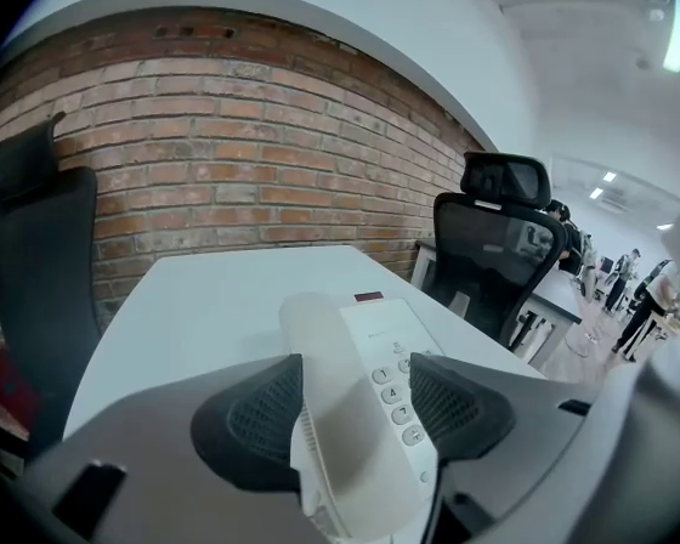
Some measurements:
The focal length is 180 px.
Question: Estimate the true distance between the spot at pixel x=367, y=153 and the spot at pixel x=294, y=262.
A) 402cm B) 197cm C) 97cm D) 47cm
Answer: D) 47cm

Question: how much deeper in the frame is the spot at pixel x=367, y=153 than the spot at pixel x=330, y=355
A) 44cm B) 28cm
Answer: A) 44cm

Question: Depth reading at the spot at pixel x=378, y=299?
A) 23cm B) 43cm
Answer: A) 23cm

